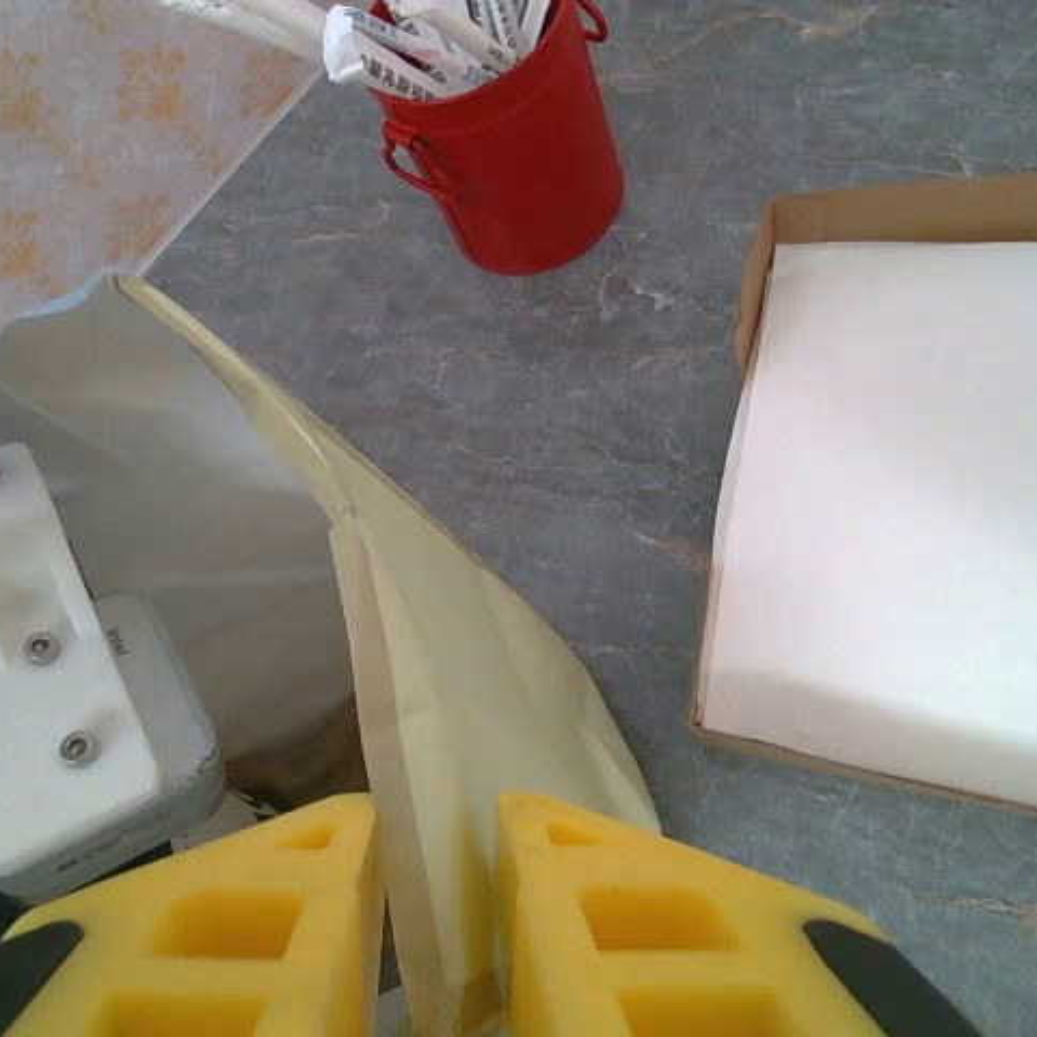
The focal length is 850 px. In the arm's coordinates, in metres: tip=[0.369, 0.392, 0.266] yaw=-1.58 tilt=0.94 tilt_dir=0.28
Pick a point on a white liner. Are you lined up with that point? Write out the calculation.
White liner: pixel (927, 541)
Going straight down, the gripper lands at: (441, 829)
Offset right in the image ≈ 0.096 m
Offset up in the image ≈ 0.102 m
Image right, in the arm's axes = (cos(yaw), sin(yaw)) = (cos(-1.58), sin(-1.58)) = (-0.009, -1.000)
Image up, in the arm's axes = (-sin(yaw), cos(yaw)) = (1.000, -0.009)
Move = offset right × image right + offset up × image up = 0.096 × (-0.009, -1.000) + 0.102 × (1.000, -0.009) = (0.101, -0.097) m
Goal = tip + move = (0.369, 0.392) + (0.101, -0.097) = (0.470, 0.295) m
Distance to move = √(0.101² + (-0.097)²) = 0.140 m
Lined up (within 0.02 m)? 0.140 ≥ 0.02, so no
